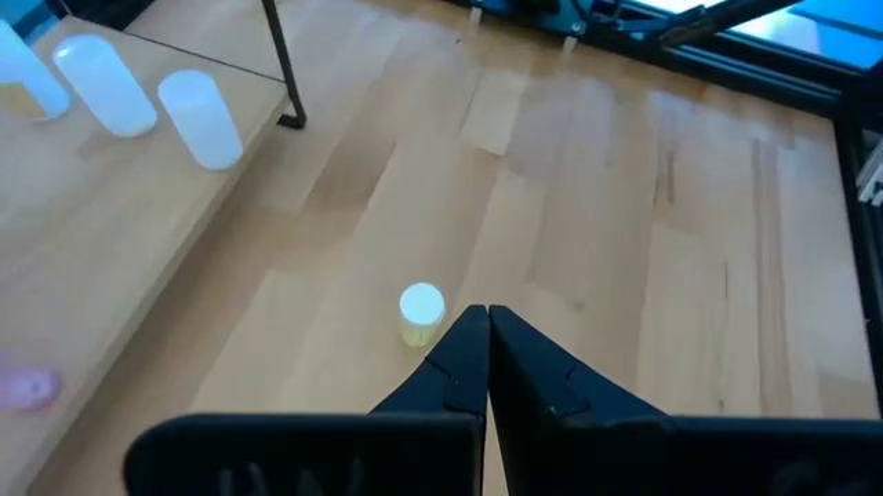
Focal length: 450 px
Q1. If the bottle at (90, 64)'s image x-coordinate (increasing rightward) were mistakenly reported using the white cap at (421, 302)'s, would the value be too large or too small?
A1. too large

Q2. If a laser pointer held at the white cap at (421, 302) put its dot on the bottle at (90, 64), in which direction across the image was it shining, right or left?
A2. left

